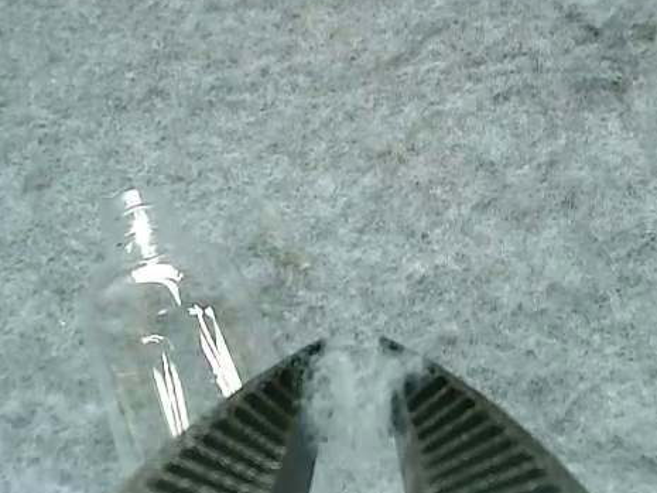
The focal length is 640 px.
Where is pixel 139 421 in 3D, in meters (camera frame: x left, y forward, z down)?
(0.052, 0.181, 0.048)

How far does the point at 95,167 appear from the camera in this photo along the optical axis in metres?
0.210

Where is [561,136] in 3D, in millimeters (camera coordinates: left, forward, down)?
(-70, 189, -33)

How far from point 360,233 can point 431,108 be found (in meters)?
0.047

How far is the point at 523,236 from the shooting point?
181mm

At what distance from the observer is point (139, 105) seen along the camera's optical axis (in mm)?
215

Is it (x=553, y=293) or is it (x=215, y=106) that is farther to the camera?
(x=215, y=106)

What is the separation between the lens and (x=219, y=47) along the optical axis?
217mm

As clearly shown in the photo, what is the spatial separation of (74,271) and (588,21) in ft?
0.584

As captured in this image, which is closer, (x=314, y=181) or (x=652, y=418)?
(x=652, y=418)

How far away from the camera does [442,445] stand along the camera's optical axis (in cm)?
9.9

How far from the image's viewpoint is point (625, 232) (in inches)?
6.97

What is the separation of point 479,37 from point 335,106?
5.2cm

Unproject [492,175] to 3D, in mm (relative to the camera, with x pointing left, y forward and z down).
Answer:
(-49, 188, -21)

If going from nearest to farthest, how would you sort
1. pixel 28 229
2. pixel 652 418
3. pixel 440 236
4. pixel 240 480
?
1. pixel 240 480
2. pixel 652 418
3. pixel 440 236
4. pixel 28 229

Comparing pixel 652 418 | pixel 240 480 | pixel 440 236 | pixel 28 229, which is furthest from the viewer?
pixel 28 229

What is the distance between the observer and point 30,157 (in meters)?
0.214

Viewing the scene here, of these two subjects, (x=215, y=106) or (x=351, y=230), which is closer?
(x=351, y=230)

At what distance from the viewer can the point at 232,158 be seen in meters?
0.203

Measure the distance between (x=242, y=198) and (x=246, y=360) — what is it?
0.050 metres

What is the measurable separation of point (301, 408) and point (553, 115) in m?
0.127

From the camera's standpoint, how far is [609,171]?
0.601 feet
